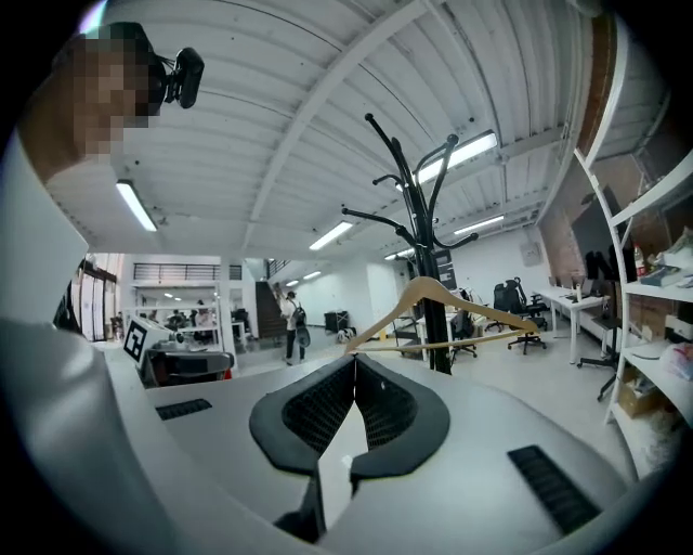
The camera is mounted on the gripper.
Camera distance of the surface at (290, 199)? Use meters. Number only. 2.3
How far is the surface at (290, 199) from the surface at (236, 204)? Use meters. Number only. 0.9
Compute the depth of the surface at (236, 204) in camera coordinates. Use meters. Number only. 2.2
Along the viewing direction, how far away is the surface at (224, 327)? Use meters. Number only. 3.0
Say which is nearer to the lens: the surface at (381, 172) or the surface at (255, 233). surface at (381, 172)
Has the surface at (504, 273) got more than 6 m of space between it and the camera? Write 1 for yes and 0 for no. 0
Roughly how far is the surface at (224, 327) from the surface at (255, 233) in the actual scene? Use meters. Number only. 2.2
